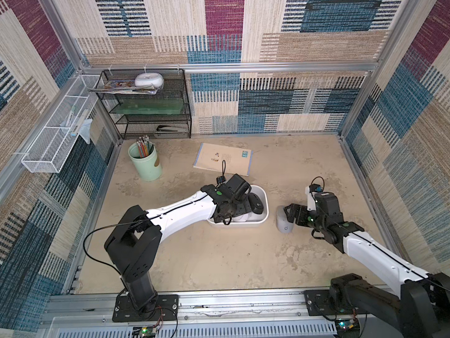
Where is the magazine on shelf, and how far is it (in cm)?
(123, 86), 93.4 cm
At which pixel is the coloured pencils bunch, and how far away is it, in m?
(144, 147), 0.975 m
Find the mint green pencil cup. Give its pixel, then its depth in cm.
(149, 168), 100.8 cm
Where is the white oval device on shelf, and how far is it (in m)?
(156, 80), 0.895 m
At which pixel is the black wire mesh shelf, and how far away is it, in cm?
(161, 116), 116.3 cm
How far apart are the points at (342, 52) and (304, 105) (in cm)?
27.5
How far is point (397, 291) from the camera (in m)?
0.461
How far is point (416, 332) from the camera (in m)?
0.415
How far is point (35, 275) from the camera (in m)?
0.722
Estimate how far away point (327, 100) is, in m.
1.117
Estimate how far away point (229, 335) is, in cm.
70.8
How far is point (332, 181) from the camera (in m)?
1.047
